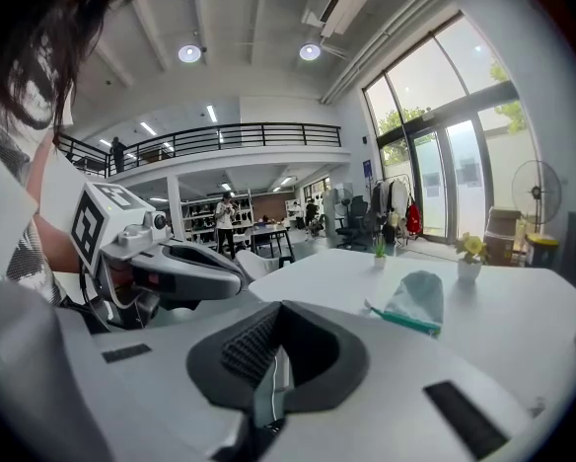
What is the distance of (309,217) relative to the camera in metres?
5.672

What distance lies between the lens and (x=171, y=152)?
3.200 m

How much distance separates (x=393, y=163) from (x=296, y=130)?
9.481ft

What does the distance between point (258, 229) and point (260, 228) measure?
4.8cm

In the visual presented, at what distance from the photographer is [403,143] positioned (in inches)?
107.93

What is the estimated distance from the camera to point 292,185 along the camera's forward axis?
6.058m

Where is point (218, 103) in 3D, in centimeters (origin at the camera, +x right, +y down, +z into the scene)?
(-204.3, -382.0, 330.3)

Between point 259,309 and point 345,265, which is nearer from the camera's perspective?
point 259,309

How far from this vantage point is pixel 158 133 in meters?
3.007

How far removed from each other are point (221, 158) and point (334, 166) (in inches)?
147.39

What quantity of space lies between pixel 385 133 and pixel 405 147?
2.347 ft

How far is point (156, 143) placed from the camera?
9.927 feet

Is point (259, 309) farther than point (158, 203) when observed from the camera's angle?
No

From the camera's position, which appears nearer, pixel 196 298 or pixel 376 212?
pixel 196 298

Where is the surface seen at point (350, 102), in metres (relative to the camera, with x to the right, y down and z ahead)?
(1.940, -3.861, 3.436)

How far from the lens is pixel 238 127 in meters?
3.572

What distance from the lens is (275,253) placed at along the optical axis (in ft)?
11.517
